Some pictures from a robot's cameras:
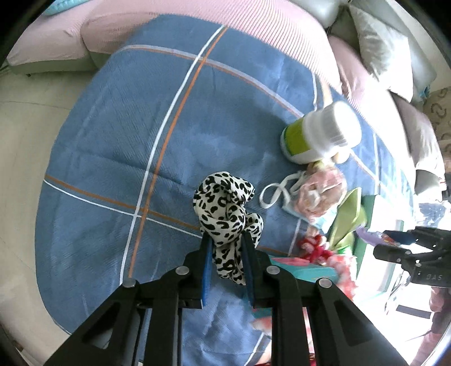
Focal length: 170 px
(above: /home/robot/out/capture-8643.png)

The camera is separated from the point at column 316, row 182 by 173 mm.
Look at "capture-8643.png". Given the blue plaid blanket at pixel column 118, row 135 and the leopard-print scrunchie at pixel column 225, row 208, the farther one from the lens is the blue plaid blanket.
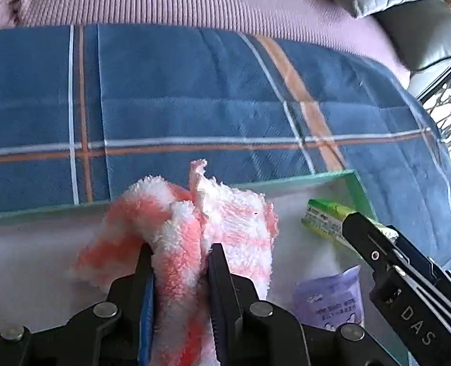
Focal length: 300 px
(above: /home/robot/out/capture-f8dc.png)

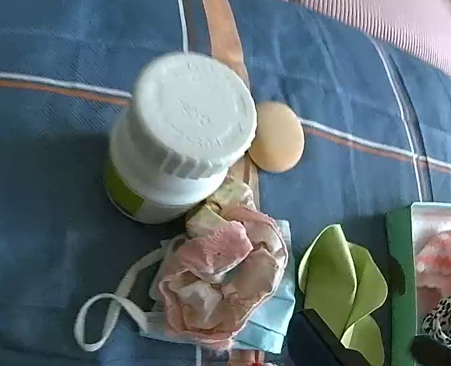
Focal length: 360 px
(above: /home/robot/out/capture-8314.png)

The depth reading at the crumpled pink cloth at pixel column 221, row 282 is 177 mm.
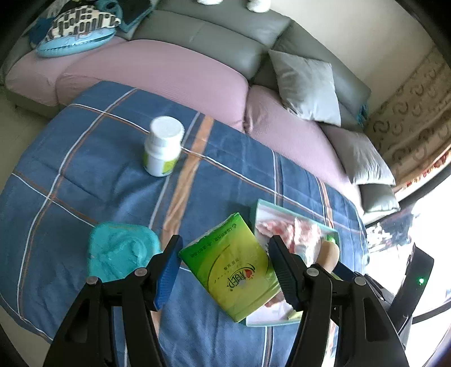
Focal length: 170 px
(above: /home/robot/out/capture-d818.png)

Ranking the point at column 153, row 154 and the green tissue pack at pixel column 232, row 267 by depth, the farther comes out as the point at column 153, row 154.
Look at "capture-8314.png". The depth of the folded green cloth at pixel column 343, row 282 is 211 mm.
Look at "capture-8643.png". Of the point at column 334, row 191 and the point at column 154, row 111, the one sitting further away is the point at column 334, row 191.
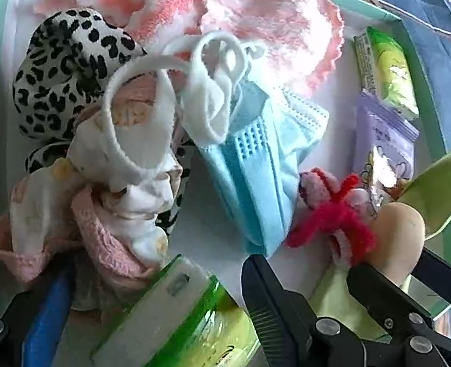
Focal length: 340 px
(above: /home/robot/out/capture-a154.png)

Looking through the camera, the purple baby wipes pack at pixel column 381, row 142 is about 201 mm away.
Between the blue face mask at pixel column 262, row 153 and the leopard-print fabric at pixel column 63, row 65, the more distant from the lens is the blue face mask.
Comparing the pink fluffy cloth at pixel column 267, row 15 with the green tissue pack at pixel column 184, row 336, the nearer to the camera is the green tissue pack.
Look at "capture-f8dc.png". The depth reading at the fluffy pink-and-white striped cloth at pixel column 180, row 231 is 113 mm.
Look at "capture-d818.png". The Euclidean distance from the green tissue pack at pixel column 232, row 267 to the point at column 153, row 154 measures 208 mm.
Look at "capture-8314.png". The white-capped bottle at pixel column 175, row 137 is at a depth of 125 mm.
